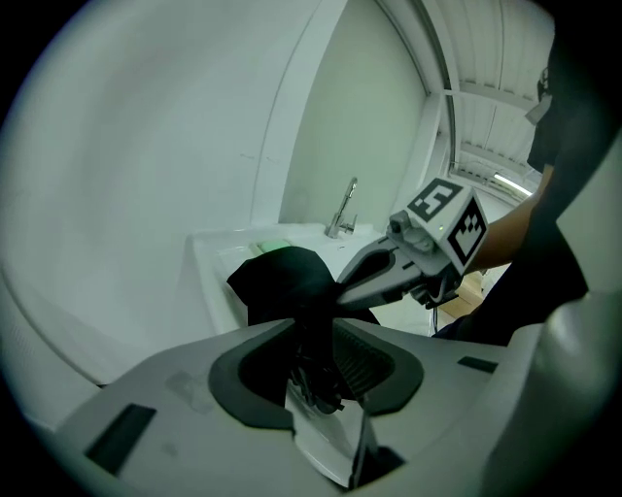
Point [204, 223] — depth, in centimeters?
32.5 cm.
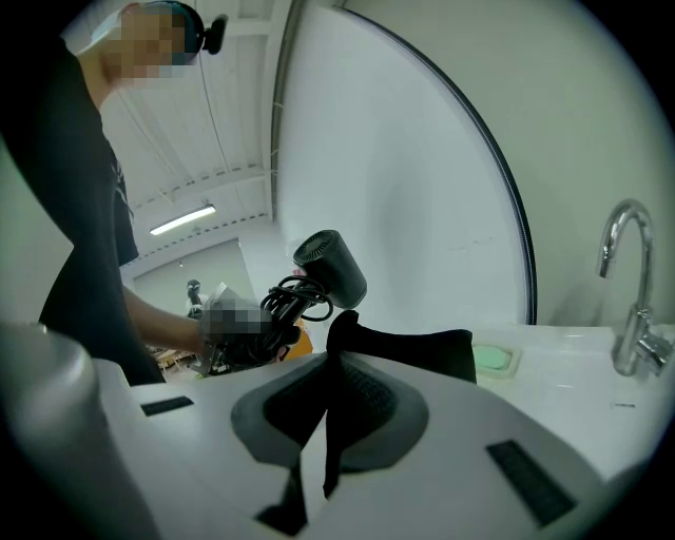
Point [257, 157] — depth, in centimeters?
183.3 cm.
